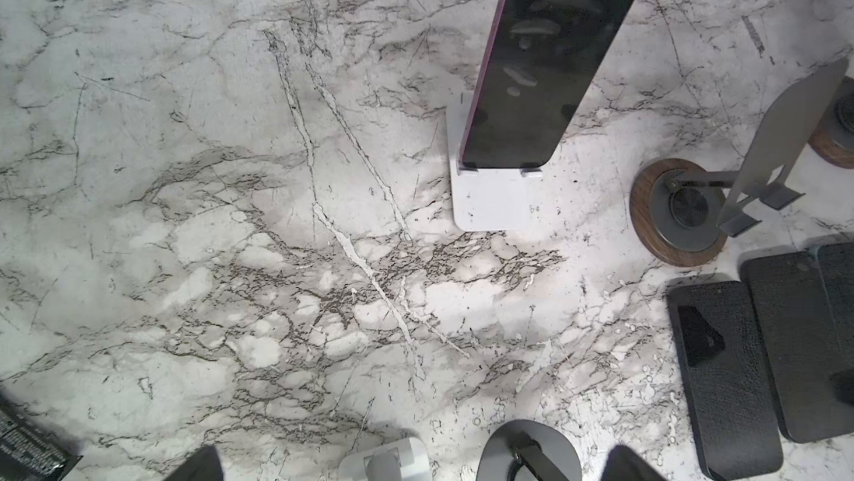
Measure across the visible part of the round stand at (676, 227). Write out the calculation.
Actual size ~ 9.5 cm
Edge pixels: (675, 158), (678, 266)
Size in the image = sqrt((678 - 675)**2 + (266 - 158)**2) = 108 px
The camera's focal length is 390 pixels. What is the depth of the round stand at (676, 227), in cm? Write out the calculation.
Depth = focal length * actual size / size in the image = 390 * 9.5 / 108 = 34.3 cm
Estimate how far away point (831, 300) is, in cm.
35.2
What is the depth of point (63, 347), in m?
0.281
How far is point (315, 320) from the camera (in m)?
0.304
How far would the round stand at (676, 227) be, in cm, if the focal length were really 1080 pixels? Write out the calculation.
Depth = focal length * actual size / size in the image = 1080 * 9.5 / 108 = 95.0 cm
